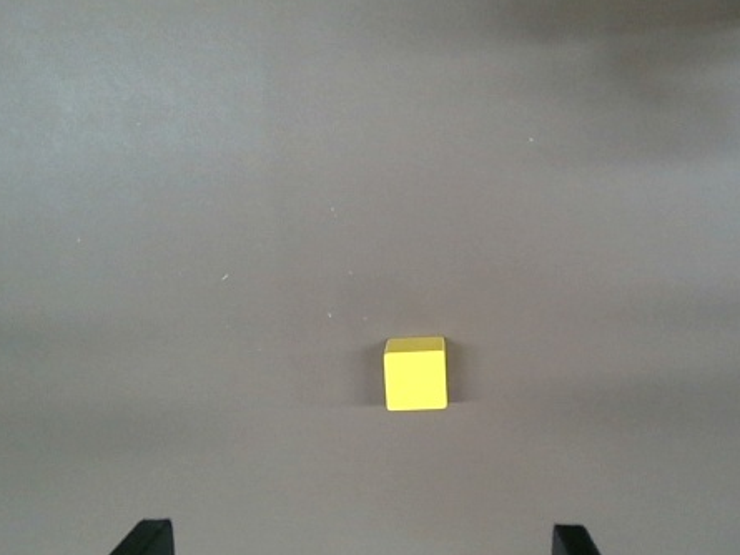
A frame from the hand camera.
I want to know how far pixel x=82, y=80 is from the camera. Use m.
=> 0.552
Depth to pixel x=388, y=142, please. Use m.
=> 0.537
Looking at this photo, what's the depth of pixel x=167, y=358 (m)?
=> 0.584
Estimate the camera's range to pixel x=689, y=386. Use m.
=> 0.543
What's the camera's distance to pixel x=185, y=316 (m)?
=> 0.576
